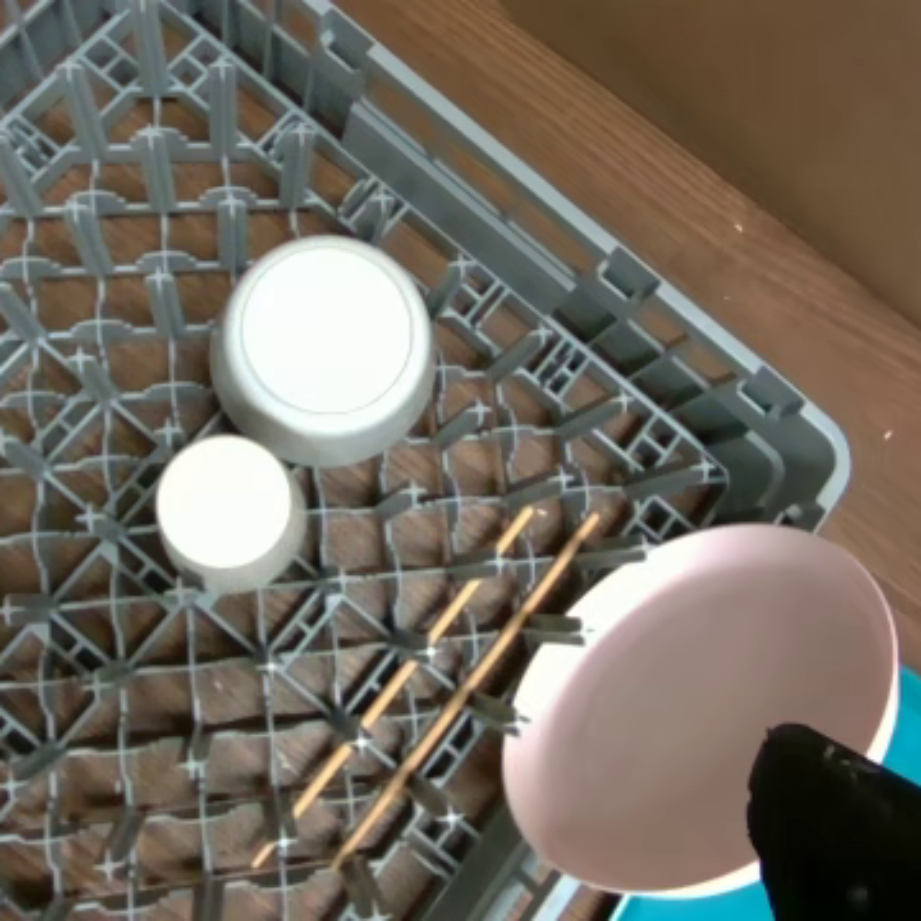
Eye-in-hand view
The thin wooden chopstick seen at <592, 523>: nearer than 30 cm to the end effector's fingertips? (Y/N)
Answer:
N
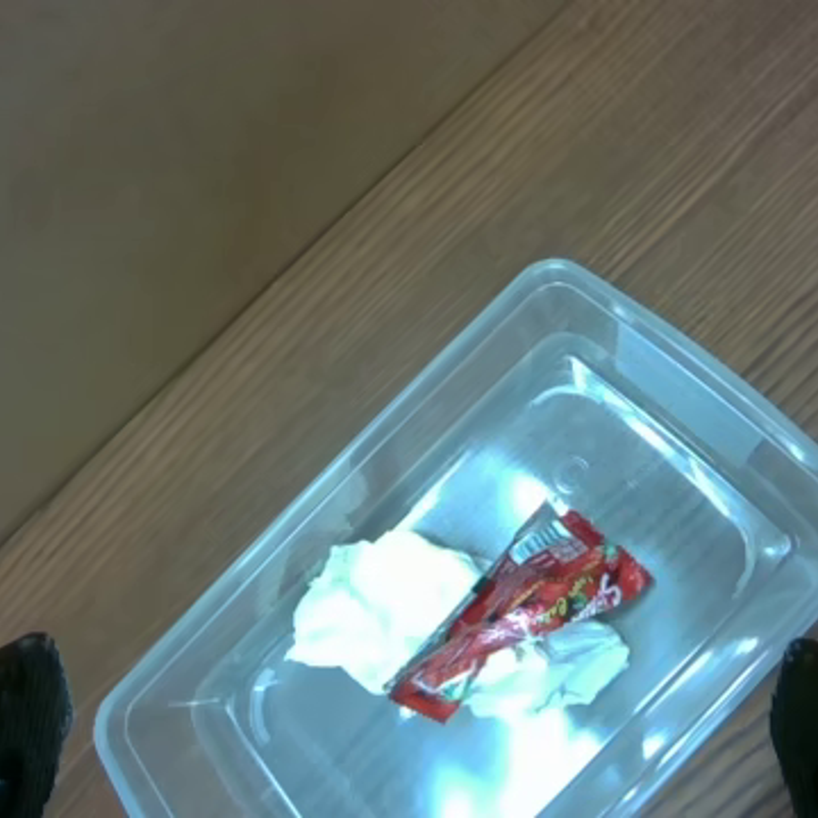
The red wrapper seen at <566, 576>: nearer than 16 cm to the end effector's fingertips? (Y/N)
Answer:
N
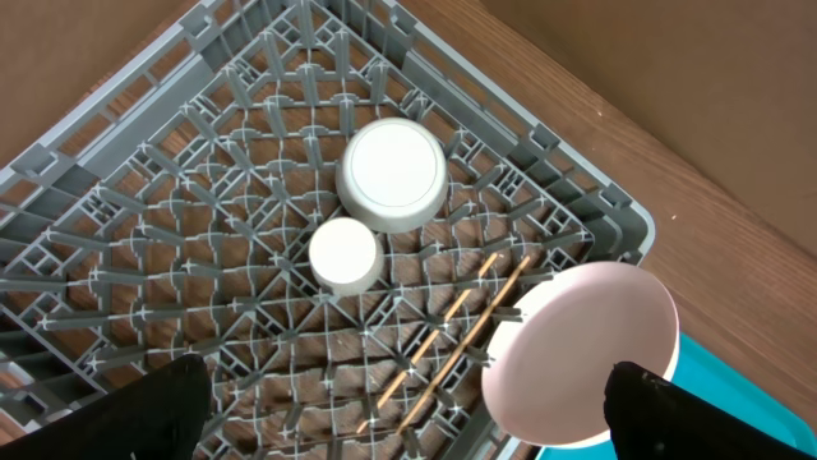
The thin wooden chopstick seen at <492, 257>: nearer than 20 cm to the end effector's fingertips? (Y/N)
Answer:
N
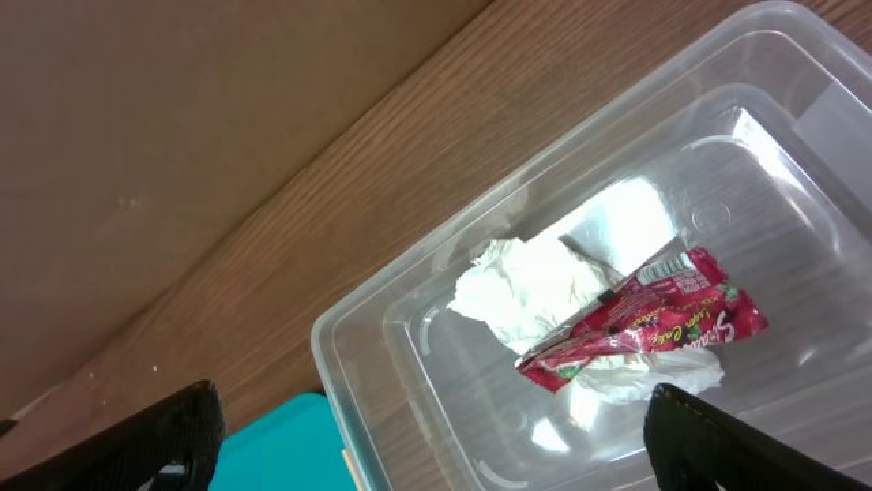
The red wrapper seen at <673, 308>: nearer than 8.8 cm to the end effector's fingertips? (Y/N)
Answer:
N
